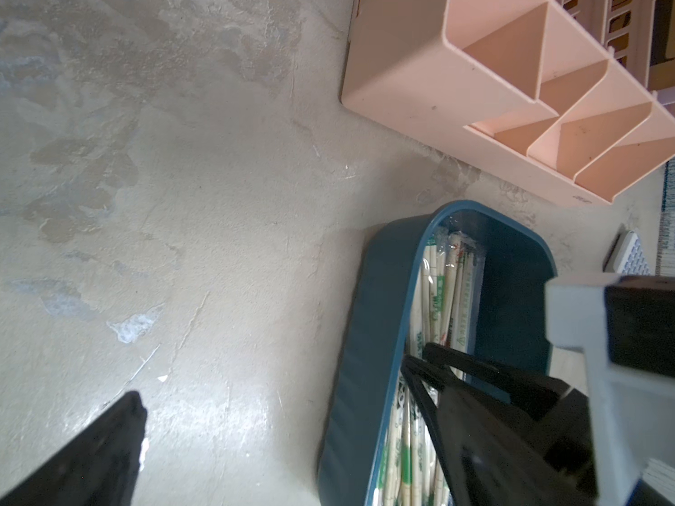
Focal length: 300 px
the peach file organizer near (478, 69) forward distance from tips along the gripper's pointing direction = 113 millimeters.
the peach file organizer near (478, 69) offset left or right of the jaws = Right: 93 millimeters.
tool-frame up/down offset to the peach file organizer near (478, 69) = Up: 90 millimeters.
